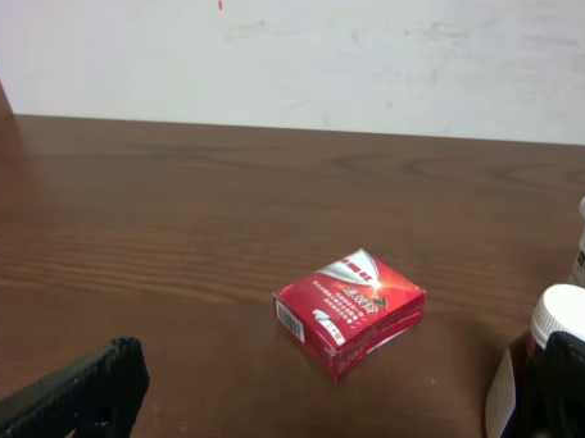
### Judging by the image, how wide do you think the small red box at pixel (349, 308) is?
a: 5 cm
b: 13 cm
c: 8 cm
c

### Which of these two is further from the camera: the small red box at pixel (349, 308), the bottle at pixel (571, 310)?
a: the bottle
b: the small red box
b

